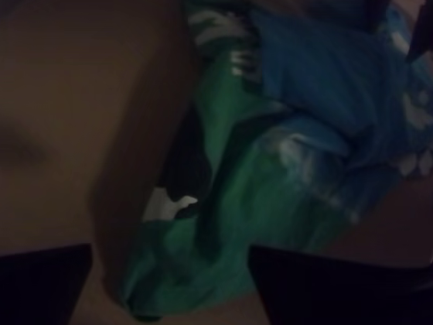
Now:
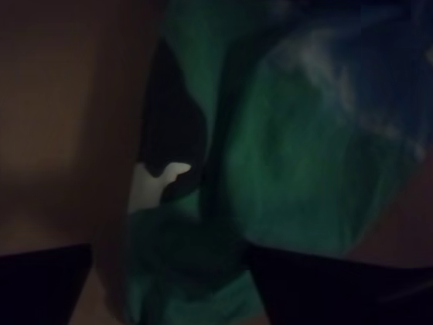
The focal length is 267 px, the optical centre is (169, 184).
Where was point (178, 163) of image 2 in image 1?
[190, 197]
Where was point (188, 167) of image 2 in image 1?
[196, 200]
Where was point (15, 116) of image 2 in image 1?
[53, 117]
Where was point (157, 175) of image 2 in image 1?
[175, 200]
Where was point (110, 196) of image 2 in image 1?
[124, 203]
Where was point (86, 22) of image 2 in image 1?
[129, 57]
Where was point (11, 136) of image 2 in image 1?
[47, 134]
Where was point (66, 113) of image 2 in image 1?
[100, 130]
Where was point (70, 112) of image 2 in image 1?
[104, 130]
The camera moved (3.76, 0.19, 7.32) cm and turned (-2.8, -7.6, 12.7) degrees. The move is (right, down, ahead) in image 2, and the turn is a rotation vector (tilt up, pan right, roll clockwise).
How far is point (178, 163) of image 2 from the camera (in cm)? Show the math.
In image 1: (190, 197)
Lens distortion: small
Without the rotation = (190, 197) rotated by (2.8, 7.6, -12.7) degrees = (227, 175)
Disparity in x = 227 - 178 = 49 px
Pixels from centre = 227 - 169 = 58 px
Depth = (focal length * move right - pixels from centre * move ahead) / disparity = (267 * 3.76 - 58 * 7.32) / 49 = (1003.92 - 424.56) / 49 = 579.36 / 49 = 11.8 cm
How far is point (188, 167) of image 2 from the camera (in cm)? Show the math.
In image 1: (196, 200)
Lens distortion: small
Without the rotation = (196, 200) rotated by (2.8, 7.6, -12.7) degrees = (234, 177)
Disparity in x = 234 - 188 = 46 px
Pixels from centre = 234 - 169 = 65 px
Depth = (focal length * move right - pixels from centre * move ahead) / disparity = (267 * 3.76 - 65 * 7.32) / 46 = (1003.92 - 475.8) / 46 = 528.12 / 46 = 11.5 cm
